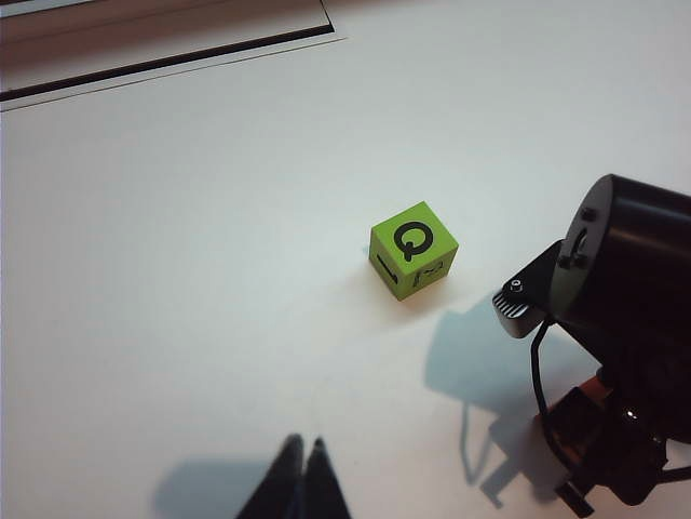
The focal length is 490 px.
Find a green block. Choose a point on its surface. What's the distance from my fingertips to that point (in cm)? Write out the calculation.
Where the fingertips would meet: at (306, 457), depth ≈ 9.5 cm
Green block: at (414, 249), depth ≈ 38.8 cm
Ahead = object depth - fingertip depth = 38.8 - 9.5 = 29.3 cm
Right of the fingertips ≈ 5.6 cm
Down from the fingertips ≈ -4.7 cm
Straight-line distance = √(ahead² + right² + down²) = √(29.3² + 5.6² + (-4.7)²) = 30.2 cm
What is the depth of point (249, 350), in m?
0.400
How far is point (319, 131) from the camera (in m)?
0.514
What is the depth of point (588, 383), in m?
0.309
